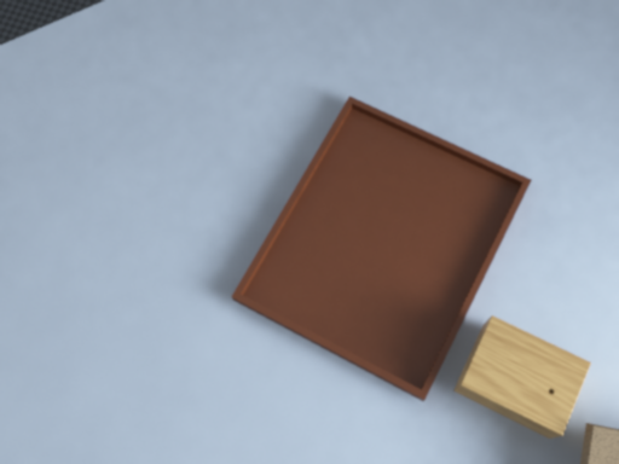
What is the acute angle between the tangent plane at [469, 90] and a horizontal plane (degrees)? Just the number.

0

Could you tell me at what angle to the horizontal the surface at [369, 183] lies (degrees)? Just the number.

0

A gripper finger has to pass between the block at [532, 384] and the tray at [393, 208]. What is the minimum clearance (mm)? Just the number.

15

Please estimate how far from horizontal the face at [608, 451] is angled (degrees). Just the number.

12

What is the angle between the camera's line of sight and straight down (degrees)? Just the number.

19

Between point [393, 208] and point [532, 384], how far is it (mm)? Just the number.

176

